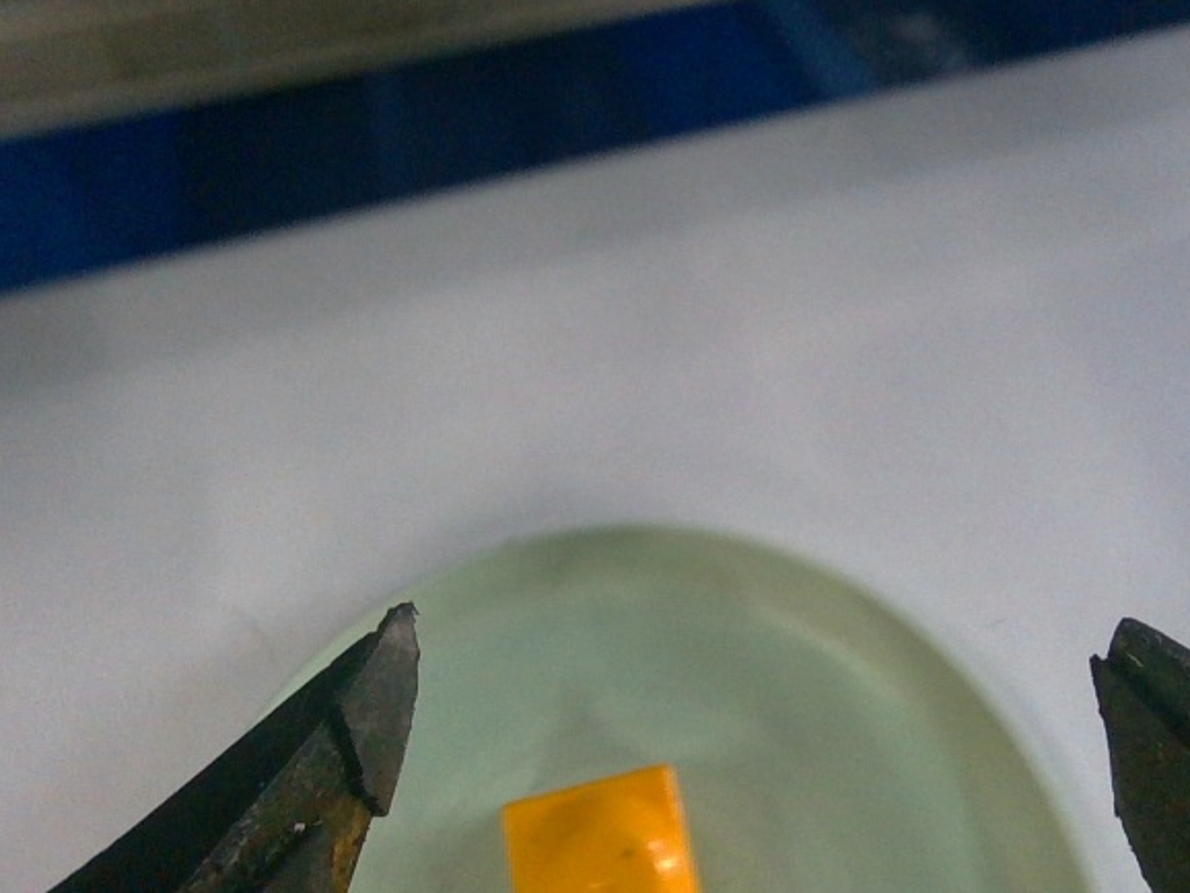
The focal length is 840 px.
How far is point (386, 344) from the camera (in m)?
0.230
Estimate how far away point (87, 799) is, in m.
0.180
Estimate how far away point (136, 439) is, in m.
0.215
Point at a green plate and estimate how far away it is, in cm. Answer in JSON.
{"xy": [867, 809], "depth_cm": 18.0}
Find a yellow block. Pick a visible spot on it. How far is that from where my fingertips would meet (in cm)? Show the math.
Where the fingertips would meet: at (751, 663), depth ≈ 10.0 cm
Yellow block: at (602, 865), depth ≈ 13.0 cm
Ahead = object depth - fingertip depth = 13.0 - 10.0 = 3.0 cm
Right of the fingertips ≈ -2.1 cm
Down from the fingertips ≈ 3.9 cm
Total distance = √(ahead² + right² + down²) = √(3.0² + (-2.1)² + 3.9²) = 5.3 cm
